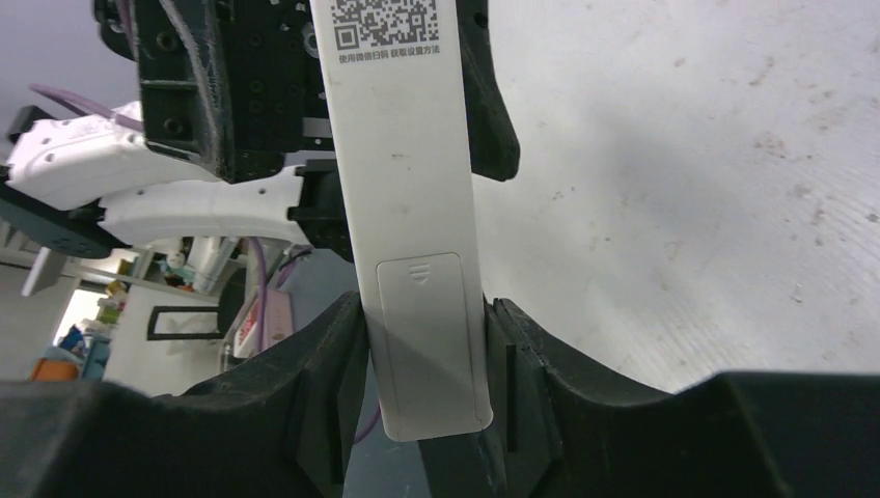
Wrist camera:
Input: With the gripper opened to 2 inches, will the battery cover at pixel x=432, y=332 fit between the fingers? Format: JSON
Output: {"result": true}
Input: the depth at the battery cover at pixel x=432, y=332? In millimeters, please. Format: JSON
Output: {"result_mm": 133}
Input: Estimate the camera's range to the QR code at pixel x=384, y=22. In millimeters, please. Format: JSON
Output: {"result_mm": 109}
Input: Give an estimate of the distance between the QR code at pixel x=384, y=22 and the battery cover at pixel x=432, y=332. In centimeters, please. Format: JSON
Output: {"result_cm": 8.4}
